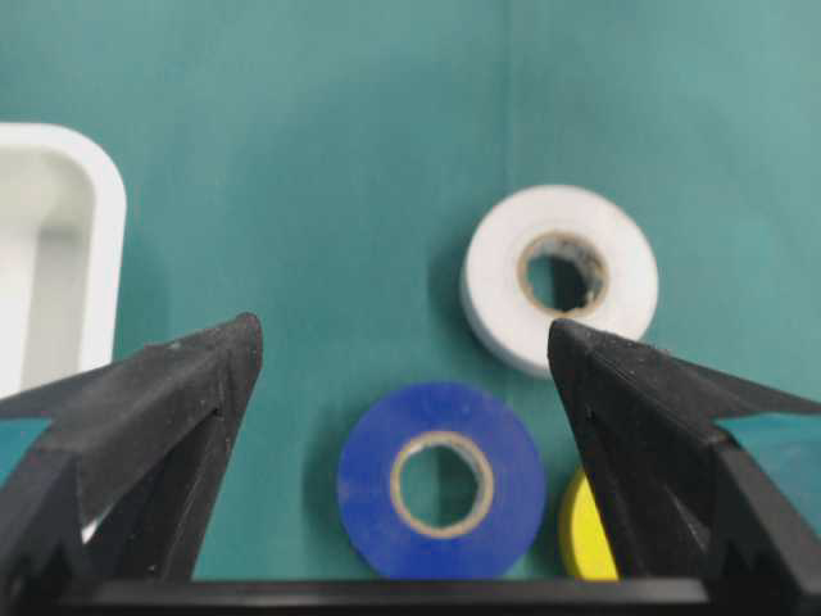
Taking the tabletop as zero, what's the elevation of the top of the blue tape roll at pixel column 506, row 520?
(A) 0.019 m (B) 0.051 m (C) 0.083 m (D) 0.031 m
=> (A)
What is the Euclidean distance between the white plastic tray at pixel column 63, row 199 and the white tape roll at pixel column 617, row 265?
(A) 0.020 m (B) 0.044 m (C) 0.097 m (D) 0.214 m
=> (D)
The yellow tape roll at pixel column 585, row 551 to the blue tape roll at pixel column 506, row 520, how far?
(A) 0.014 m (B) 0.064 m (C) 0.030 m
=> (C)
